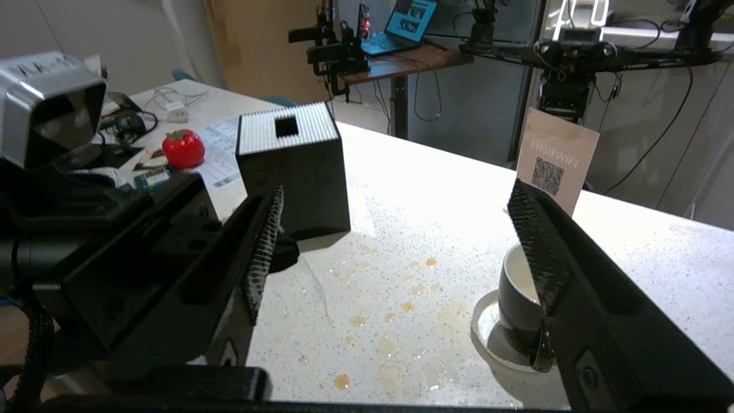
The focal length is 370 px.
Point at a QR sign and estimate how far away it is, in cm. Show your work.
Position in the image: (549, 172)
Endpoints: (534, 170), (560, 182)
Size in the image = √((560 - 534)² + (182 - 170)²) = 29 px
Actual size ≈ 3.9 cm
Distance from the camera = focal length × actual size / size in the image = 370 × 3.9 / 29 = 49.8 cm
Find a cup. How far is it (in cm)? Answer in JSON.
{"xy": [520, 313], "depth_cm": 33.5}
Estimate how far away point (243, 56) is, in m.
2.459
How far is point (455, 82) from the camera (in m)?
1.666
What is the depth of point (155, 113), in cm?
102.2
